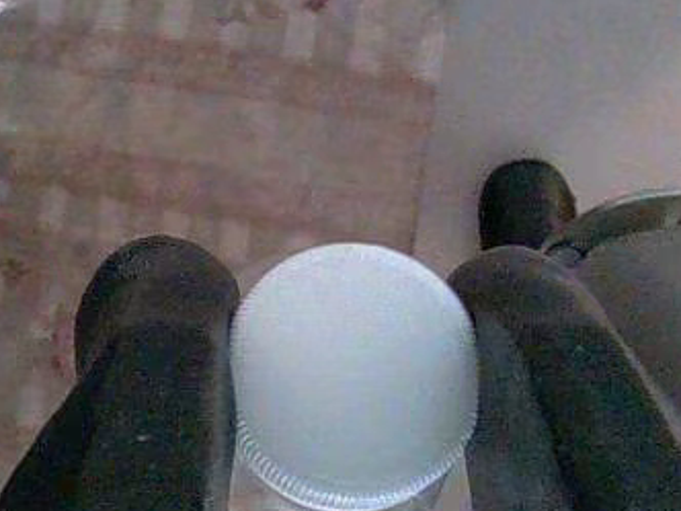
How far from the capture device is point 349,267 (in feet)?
0.300

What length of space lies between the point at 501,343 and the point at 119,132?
2.034 feet

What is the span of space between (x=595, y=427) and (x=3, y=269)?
69.7 centimetres

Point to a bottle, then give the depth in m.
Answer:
(357, 388), 0.088 m

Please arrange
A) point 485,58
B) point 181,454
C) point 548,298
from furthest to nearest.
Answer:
1. point 485,58
2. point 548,298
3. point 181,454

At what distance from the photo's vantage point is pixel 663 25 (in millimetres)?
609

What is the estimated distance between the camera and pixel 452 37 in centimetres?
62.4

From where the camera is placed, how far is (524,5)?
616mm

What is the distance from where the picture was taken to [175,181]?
664 mm

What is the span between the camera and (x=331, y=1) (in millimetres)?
628

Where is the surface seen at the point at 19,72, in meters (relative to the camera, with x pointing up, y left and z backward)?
(0.149, 0.261, -0.662)

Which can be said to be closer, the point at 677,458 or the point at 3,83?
the point at 677,458

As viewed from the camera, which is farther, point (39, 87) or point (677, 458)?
point (39, 87)

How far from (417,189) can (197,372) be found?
0.581 m

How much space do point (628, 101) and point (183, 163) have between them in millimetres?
339

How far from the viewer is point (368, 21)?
24.72 inches

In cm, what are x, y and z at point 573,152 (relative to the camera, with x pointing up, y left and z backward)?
(7.6, -17.1, -62.9)

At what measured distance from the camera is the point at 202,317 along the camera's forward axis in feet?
0.266
